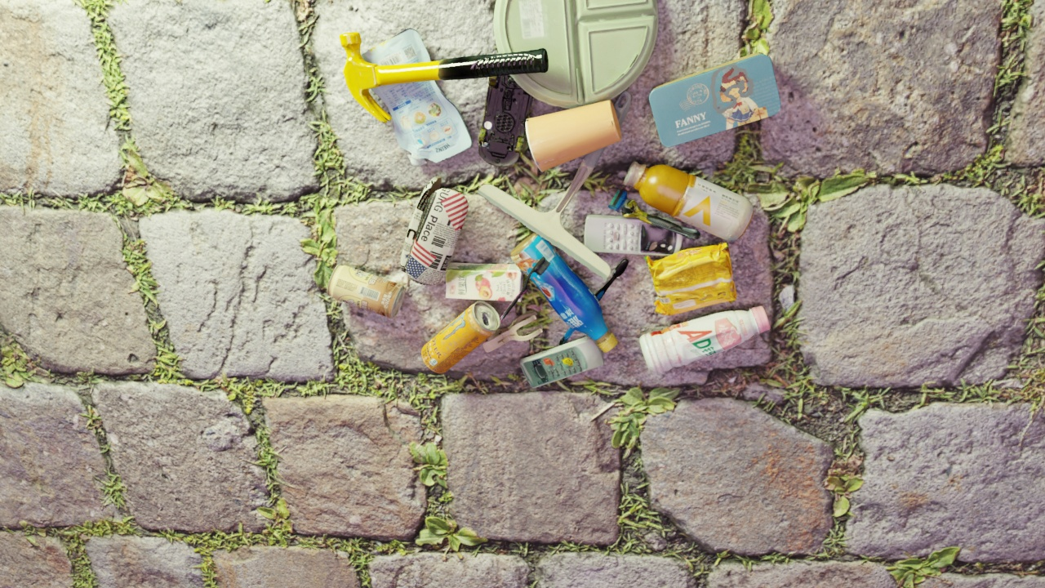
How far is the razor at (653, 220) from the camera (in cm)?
112.3
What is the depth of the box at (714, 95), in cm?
104.9
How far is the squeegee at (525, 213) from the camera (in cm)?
111.8
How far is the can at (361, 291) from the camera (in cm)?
122.9
